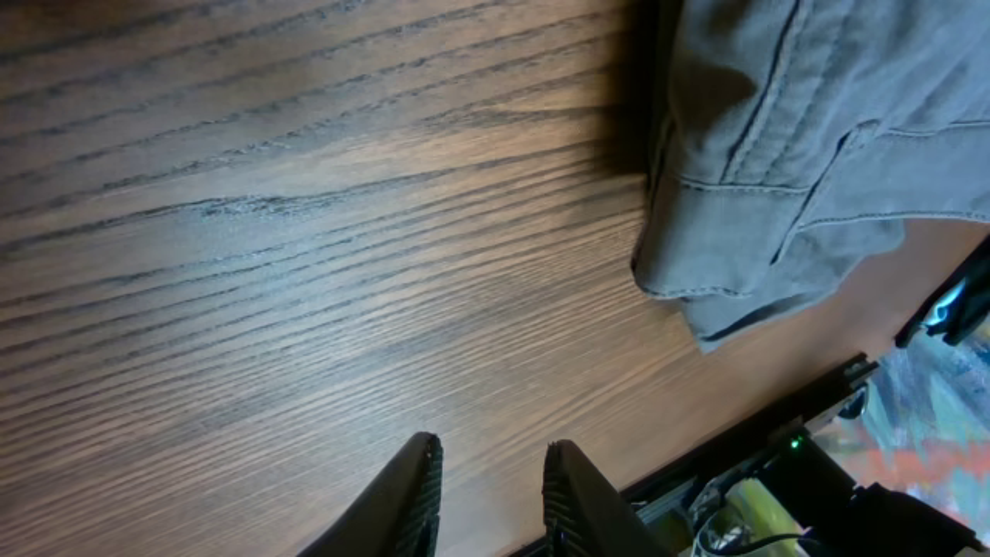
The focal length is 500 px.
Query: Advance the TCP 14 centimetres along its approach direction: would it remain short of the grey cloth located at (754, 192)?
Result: No
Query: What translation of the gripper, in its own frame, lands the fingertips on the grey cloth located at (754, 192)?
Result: In the tool frame, the offset from the fingertips to the grey cloth located at (754, 192) is 7.4 centimetres right, 3.2 centimetres up and 6.9 centimetres forward.
